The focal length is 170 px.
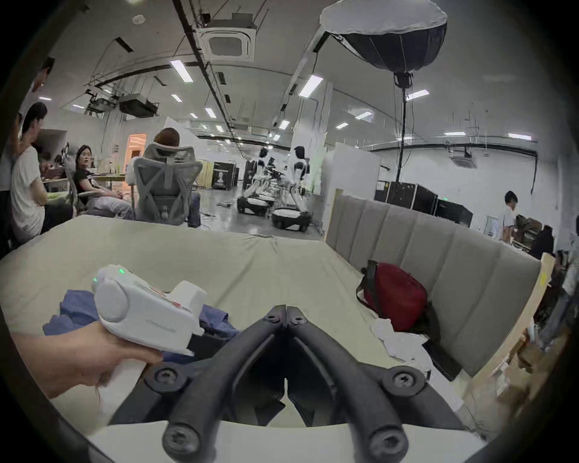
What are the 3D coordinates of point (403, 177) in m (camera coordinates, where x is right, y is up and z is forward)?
(4.796, 2.280, 5.939)

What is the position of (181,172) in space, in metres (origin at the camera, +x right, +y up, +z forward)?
(-0.756, 0.410, 0.997)

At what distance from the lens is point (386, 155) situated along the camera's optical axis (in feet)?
23.01

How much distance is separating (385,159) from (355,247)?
8.44 meters

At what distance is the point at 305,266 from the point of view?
76.3 cm

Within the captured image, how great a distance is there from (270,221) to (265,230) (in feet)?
2.19

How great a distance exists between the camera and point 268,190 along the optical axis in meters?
4.31

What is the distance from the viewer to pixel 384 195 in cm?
408.7

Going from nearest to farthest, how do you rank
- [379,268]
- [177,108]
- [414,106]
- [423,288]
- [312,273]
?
[423,288] < [379,268] < [312,273] < [414,106] < [177,108]

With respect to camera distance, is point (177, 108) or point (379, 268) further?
point (177, 108)

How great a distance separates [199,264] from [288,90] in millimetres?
6554

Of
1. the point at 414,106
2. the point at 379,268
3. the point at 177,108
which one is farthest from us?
the point at 177,108

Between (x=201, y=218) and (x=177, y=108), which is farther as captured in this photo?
(x=177, y=108)

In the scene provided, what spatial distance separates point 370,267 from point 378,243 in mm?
175

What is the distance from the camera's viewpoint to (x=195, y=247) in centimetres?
73.3

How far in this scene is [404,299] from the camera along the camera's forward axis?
16.44 inches

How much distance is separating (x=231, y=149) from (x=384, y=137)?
7.44m

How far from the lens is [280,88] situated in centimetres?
526.4

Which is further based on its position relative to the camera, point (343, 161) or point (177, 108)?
point (177, 108)

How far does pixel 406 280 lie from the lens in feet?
1.48

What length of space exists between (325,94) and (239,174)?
5.00m

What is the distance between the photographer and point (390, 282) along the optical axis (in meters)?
0.48

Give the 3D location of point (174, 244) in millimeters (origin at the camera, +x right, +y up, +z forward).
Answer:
(-552, -63, 705)
